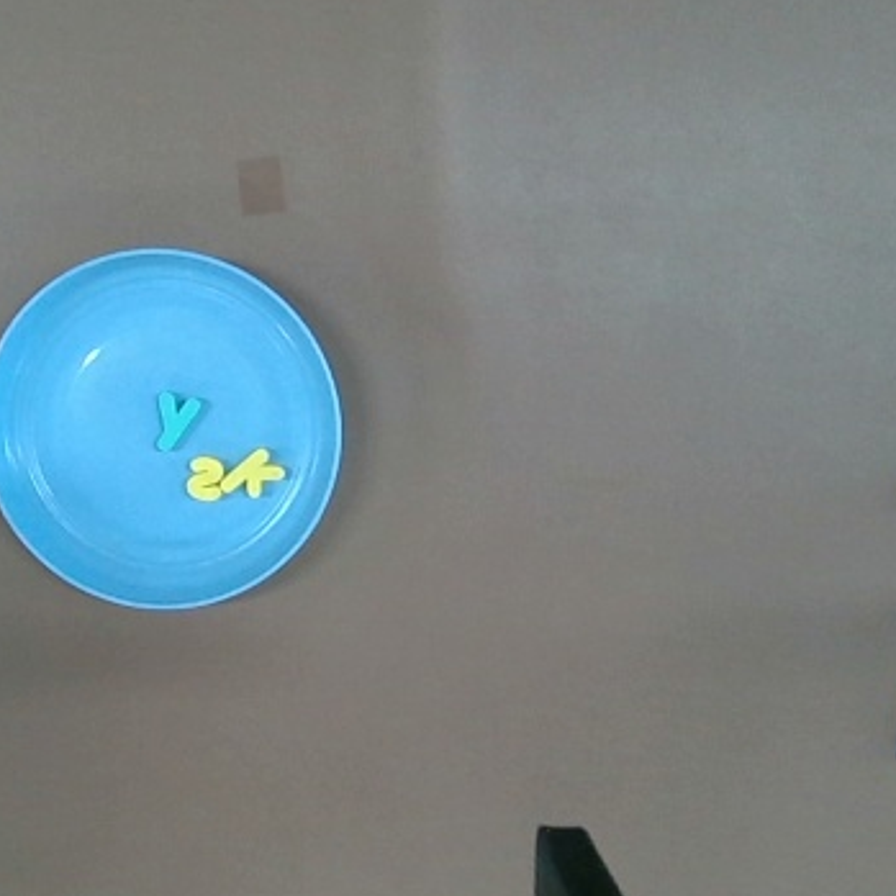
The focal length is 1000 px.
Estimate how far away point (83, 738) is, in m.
0.594
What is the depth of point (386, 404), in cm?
56.2
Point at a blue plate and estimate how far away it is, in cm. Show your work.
Position in the image: (132, 327)
Edges: (160, 250), (160, 607)
Size in pixels = 607 − 250 = 357 px
True size ≈ 19.7 cm
Distance = focal length × true size ÷ size in pixels = 1000 × 19.7 ÷ 357 = 55.2 cm
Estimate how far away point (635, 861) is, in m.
0.599
